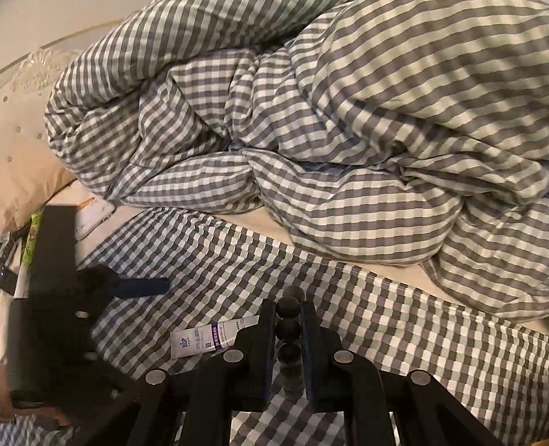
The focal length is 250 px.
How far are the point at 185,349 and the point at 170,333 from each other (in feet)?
0.09

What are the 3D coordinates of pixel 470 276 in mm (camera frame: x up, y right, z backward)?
(-55, 214, -211)

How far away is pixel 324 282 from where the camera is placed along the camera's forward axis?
267 millimetres

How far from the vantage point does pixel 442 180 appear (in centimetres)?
19.7

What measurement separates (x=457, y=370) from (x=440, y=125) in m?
0.23

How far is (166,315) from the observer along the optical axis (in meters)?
0.26

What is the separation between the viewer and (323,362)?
7.2 centimetres

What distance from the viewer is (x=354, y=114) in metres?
0.20

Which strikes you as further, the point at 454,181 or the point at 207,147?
the point at 207,147

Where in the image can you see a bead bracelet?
(288, 336)

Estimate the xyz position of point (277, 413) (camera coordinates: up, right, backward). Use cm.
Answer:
(-16.2, 0.0, -17.2)

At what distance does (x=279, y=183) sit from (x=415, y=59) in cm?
20.6

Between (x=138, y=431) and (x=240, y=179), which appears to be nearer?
(x=138, y=431)

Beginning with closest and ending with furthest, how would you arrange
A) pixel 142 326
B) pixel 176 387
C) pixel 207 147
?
pixel 176 387 < pixel 142 326 < pixel 207 147

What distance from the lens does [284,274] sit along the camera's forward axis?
28.5 cm

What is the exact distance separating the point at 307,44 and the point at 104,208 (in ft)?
1.49

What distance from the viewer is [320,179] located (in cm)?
30.2

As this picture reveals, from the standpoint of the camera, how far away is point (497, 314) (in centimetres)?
18.5
